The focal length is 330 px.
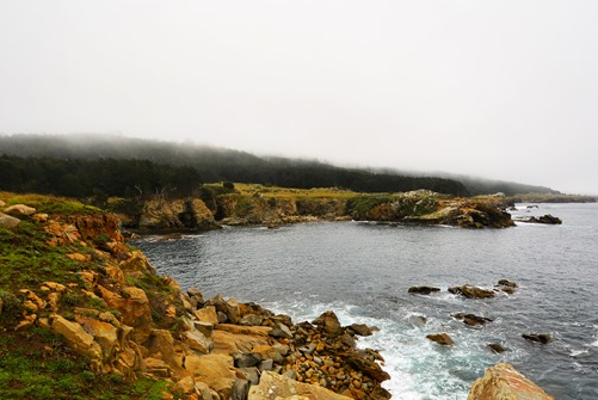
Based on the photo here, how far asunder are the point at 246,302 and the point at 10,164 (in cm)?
8069

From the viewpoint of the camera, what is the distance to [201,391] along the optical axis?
45.7ft

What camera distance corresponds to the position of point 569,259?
51478 millimetres

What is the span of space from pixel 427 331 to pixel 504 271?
26.8 meters

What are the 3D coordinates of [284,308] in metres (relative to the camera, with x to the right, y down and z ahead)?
(-1.22, 11.58, 34.81)

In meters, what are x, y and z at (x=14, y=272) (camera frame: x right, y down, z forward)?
(-11.02, 3.00, 14.70)

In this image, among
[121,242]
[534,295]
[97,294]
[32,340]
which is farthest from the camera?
[534,295]

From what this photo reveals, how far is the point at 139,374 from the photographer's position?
13680 mm

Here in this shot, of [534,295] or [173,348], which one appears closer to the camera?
[173,348]

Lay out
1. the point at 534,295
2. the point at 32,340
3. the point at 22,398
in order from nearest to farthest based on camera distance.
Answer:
1. the point at 22,398
2. the point at 32,340
3. the point at 534,295

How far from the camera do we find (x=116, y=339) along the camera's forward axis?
1373 centimetres

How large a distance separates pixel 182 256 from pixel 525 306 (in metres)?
53.0

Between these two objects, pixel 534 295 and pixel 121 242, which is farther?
pixel 534 295

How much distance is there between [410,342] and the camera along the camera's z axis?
25786 mm

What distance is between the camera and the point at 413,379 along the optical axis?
20.8 metres

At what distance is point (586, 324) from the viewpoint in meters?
26.7

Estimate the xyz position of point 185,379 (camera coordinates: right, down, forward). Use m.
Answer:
(-4.54, 7.47, 14.05)

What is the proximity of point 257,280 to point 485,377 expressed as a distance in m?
41.4

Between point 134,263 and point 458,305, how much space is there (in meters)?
30.6

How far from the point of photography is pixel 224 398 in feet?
47.9

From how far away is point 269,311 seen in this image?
107ft

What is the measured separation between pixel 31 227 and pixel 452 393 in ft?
82.5

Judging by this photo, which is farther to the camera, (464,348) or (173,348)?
(464,348)
